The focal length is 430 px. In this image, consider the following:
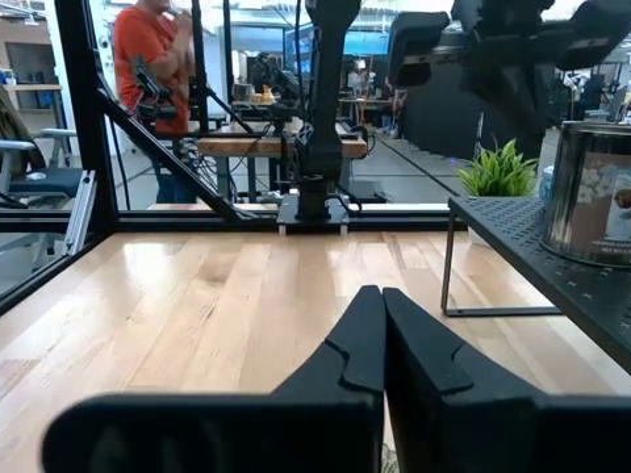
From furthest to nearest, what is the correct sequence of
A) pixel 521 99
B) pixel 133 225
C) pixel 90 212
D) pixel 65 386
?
1. pixel 133 225
2. pixel 90 212
3. pixel 65 386
4. pixel 521 99

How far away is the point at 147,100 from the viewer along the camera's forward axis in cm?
191.1

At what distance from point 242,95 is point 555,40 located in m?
2.236

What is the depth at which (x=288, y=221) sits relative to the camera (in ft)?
2.447

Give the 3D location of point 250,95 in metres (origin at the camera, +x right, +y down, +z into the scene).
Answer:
(-0.354, -0.778, 2.383)

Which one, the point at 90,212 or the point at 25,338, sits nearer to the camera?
the point at 25,338

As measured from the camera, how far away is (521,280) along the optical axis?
56.6 centimetres

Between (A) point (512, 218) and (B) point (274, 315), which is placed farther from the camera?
(B) point (274, 315)

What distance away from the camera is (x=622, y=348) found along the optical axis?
0.618 ft

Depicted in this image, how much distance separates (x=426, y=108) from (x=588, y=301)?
15.241 ft

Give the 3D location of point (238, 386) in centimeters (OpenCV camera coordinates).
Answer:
(-6.6, 13.1, 37.4)

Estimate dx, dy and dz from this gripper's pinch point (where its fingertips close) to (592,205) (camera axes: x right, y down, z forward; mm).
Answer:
(162, -39, 157)

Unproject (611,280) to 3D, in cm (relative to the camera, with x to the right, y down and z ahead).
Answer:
(18.5, 2.8, 25.2)

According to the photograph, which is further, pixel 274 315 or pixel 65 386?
pixel 274 315

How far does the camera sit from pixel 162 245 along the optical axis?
2.327 feet

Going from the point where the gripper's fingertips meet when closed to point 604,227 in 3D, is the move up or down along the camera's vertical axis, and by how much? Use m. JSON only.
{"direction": "up", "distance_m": 0.024}

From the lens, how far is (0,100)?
2522 millimetres

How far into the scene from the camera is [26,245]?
2.197 feet

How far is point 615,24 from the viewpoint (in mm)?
319

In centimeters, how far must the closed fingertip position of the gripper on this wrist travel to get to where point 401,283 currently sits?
47.1

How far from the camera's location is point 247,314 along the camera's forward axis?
1.616ft

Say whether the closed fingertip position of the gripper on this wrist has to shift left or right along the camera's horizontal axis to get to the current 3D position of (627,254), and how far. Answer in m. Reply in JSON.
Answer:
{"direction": "right", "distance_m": 0.186}

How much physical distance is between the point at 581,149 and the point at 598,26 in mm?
135

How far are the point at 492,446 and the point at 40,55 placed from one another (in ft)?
17.190

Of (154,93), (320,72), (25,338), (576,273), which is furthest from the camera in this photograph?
(154,93)

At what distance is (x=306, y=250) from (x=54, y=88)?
461.5 centimetres

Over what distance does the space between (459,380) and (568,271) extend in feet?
0.820
